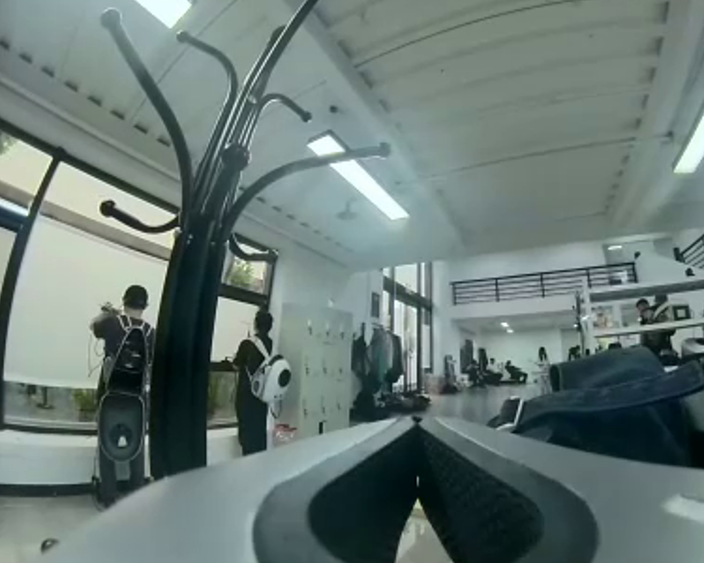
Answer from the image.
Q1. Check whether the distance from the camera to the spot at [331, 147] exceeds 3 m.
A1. no

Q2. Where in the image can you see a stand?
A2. [190, 312]

